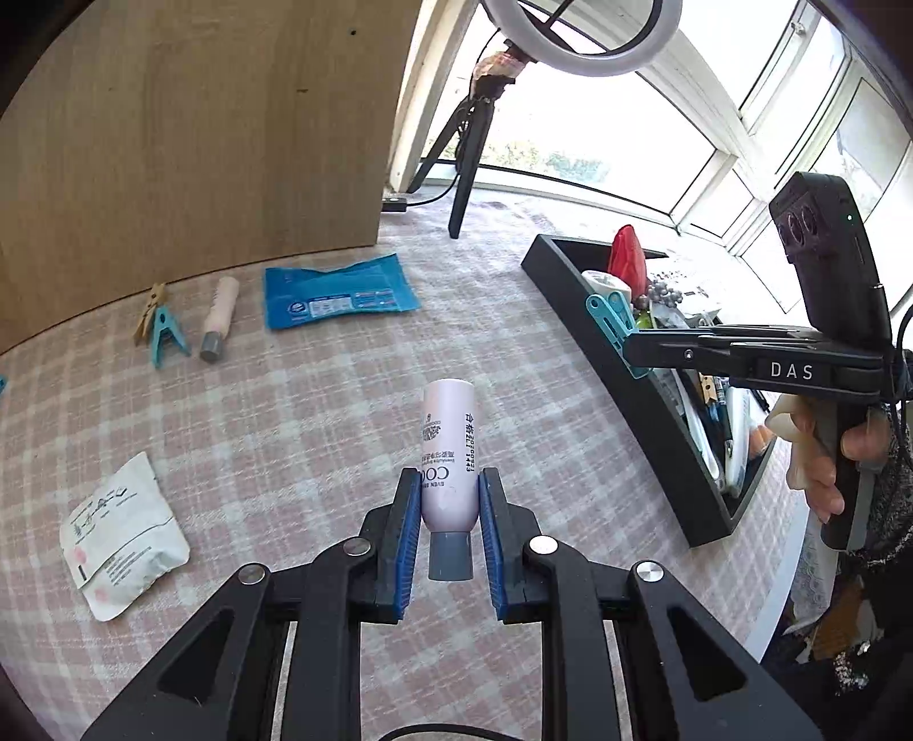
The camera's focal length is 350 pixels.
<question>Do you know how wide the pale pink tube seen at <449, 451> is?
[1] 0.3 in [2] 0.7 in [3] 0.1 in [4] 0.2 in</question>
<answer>[2]</answer>
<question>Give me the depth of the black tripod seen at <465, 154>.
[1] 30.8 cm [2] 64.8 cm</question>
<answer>[1]</answer>
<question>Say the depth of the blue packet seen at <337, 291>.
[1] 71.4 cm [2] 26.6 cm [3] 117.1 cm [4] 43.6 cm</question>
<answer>[2]</answer>
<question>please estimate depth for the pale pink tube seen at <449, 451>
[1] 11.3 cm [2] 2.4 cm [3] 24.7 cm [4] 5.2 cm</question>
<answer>[1]</answer>
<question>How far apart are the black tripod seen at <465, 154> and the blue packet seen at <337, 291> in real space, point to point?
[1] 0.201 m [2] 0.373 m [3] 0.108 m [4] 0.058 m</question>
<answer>[1]</answer>
